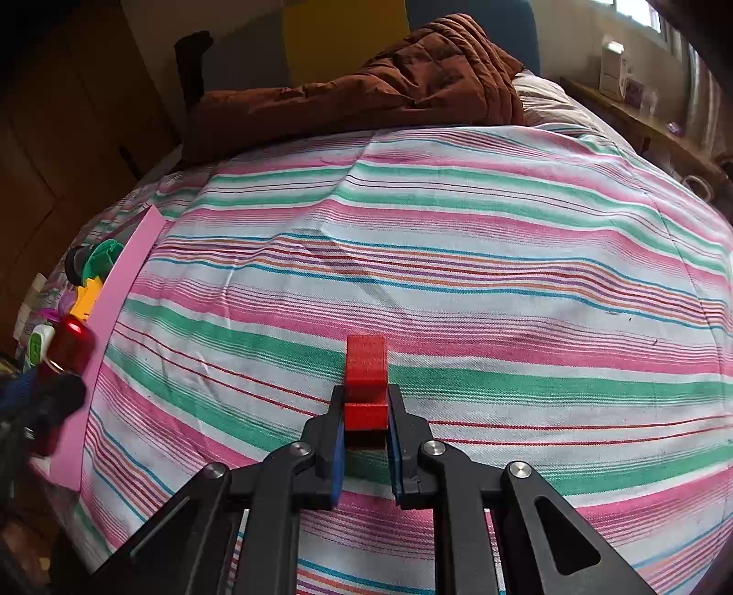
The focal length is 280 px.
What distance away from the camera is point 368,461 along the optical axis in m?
0.107

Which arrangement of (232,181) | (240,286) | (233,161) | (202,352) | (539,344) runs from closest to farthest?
1. (539,344)
2. (202,352)
3. (240,286)
4. (232,181)
5. (233,161)

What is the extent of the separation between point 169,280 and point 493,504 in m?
0.256

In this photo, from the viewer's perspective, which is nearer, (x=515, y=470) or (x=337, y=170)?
(x=515, y=470)

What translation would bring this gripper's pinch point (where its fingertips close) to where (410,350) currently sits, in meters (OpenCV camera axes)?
(0.021, -0.022, 0.005)

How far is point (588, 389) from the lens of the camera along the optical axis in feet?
0.339

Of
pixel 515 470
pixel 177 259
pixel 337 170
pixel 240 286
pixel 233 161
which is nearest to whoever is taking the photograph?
pixel 515 470

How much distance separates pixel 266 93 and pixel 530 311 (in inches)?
15.02

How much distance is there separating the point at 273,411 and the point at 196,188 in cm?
34.8

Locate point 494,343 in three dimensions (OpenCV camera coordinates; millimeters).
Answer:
(63, 11, 128)

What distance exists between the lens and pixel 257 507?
0.054 metres

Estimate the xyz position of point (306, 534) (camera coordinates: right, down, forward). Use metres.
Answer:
(-0.025, 0.090, 0.091)

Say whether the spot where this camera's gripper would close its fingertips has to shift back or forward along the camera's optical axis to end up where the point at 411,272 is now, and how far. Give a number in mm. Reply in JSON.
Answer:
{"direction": "forward", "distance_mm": 31}

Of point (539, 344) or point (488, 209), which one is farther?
point (488, 209)

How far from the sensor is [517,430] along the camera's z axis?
10.3 cm

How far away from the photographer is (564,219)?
0.165 meters

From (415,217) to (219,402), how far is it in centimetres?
17.0

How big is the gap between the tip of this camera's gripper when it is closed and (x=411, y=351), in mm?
31

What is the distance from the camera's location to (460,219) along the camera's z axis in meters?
0.178

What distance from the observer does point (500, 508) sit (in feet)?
0.199

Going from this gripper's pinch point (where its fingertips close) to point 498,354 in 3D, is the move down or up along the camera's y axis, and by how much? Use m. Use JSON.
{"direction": "up", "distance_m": 0.020}

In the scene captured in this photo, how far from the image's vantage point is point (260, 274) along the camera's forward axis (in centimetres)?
17.7

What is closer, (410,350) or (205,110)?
(410,350)

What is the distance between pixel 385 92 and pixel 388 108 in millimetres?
23

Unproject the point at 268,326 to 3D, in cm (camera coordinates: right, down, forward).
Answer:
(-5.5, 0.4, 15.4)

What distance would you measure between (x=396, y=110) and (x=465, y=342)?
28.5cm

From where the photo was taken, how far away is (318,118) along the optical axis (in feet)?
0.895
